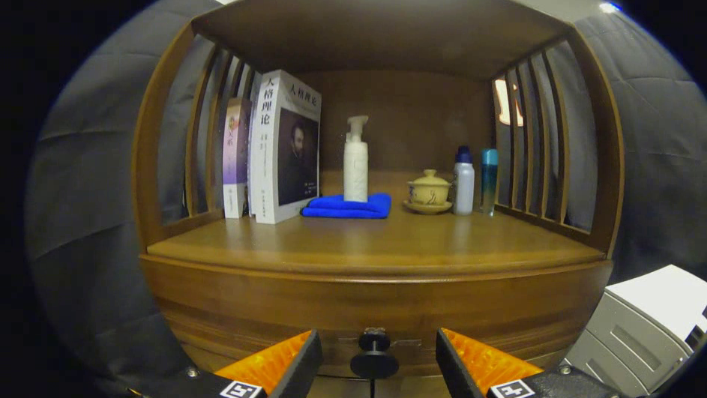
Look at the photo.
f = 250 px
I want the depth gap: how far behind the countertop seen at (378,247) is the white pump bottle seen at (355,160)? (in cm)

about 19.2 cm

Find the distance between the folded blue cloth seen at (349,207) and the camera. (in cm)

about 37.7 cm

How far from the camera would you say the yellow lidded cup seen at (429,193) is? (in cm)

about 38.9 cm

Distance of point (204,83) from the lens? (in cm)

about 27.7 cm

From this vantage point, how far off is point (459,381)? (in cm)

about 7.2 cm

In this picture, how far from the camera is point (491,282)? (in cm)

about 15.8 cm

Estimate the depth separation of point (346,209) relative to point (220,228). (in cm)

about 7.1 cm

